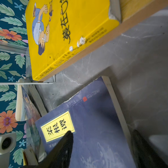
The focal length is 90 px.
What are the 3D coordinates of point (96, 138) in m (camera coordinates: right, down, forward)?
(0.016, 0.062, 0.115)

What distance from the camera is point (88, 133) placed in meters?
0.125

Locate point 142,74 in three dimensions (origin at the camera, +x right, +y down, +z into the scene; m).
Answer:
(0.058, -0.008, 0.084)

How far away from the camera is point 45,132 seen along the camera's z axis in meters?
0.211

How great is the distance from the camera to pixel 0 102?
1.935 feet

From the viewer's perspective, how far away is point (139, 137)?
0.077m

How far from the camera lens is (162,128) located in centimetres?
7.1

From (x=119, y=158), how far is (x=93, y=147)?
0.035m

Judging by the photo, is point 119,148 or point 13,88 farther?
point 13,88

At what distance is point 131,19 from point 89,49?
0.153ft

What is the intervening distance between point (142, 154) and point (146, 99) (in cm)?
4.3

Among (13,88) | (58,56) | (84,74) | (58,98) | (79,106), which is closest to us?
(58,56)

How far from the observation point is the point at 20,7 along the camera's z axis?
0.386 metres

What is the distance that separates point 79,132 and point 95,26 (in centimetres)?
12.7

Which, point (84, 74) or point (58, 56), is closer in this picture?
point (58, 56)

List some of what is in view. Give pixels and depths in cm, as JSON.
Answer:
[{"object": "navy book", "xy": [91, 123], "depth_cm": 12.0}]

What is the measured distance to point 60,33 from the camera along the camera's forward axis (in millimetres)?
113

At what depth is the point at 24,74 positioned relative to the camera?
2.173ft
